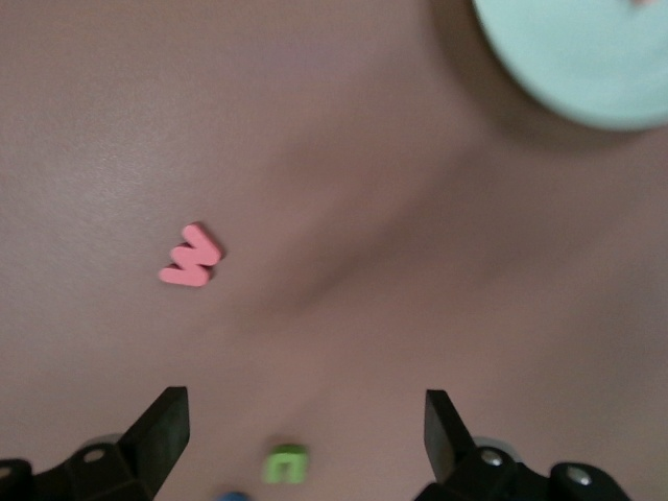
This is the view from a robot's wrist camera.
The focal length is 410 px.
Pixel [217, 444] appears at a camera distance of 10.2 inches.
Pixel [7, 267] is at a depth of 8.6 inches.
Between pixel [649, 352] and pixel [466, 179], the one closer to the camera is pixel [466, 179].
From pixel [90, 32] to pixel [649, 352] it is 15.7 inches.
